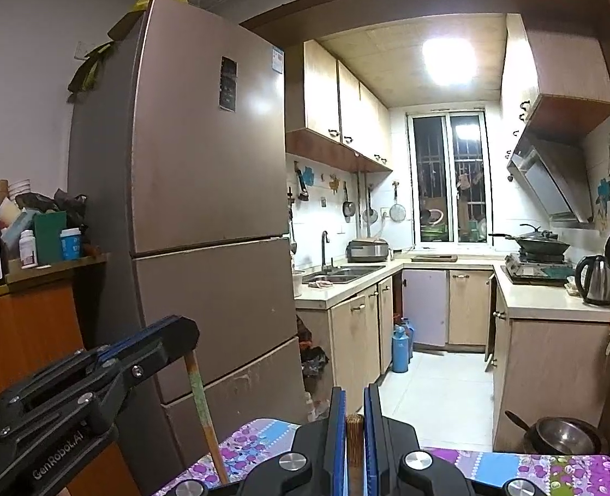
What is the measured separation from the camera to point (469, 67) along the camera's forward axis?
205.1 centimetres

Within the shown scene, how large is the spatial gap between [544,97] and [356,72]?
1608 mm

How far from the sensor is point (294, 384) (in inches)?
43.23

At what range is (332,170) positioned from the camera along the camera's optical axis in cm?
286.3

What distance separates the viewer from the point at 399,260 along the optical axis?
112.29 inches

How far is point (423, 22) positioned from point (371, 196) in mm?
1881

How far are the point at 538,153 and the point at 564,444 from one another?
58.60 inches

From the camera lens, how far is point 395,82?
2.507 metres

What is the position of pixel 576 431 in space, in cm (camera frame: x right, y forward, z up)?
(109.8, 87.7, -70.8)

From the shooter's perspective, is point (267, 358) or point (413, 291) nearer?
point (267, 358)

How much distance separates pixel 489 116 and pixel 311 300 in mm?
2559

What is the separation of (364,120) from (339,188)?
0.710 m

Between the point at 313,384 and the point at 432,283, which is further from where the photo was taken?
the point at 432,283

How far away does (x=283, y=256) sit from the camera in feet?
3.594

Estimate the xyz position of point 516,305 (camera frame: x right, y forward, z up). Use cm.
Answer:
(84.1, 114.0, -20.3)

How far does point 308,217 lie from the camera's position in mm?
2484

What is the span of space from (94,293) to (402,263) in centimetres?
236.2

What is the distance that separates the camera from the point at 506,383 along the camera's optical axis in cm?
113.4

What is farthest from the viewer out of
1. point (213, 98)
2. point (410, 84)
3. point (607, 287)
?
point (410, 84)

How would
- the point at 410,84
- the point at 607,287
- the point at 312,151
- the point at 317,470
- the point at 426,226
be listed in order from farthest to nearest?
the point at 426,226
the point at 410,84
the point at 312,151
the point at 607,287
the point at 317,470

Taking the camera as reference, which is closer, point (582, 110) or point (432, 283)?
point (582, 110)

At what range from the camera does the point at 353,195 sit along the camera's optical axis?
123.99 inches

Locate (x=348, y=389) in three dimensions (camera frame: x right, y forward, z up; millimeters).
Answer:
(224, 1679, -752)
